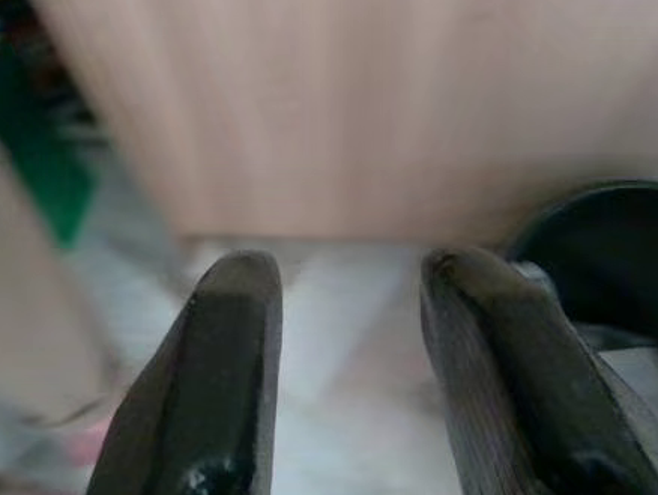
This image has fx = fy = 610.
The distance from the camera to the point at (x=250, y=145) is 620 millimeters.
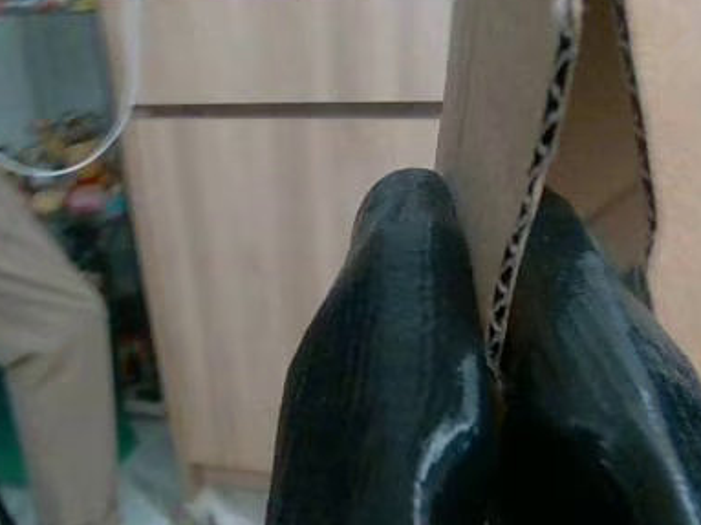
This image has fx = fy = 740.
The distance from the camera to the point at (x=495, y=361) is 62 millimeters.
